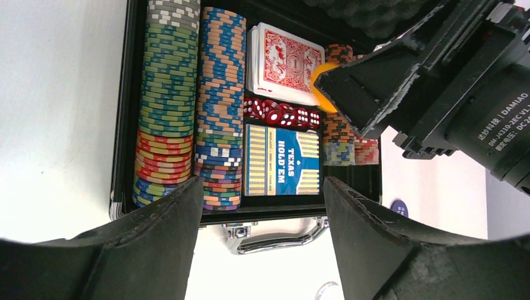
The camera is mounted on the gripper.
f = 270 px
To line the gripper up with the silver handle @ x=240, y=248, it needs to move 2.3 cm to the left.
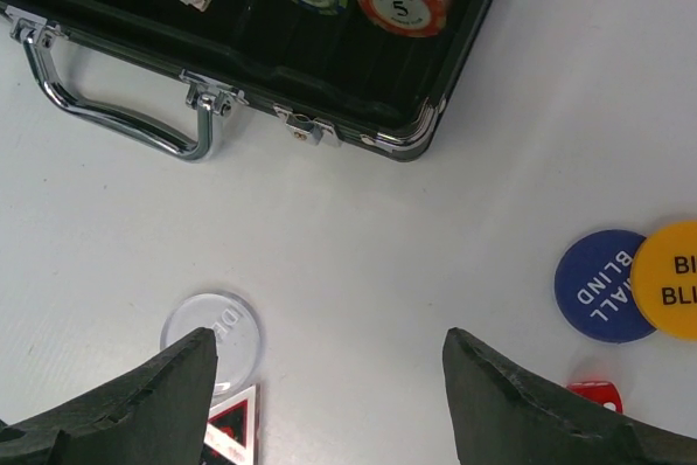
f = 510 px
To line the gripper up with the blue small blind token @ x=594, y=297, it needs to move 11.1 cm to the right.
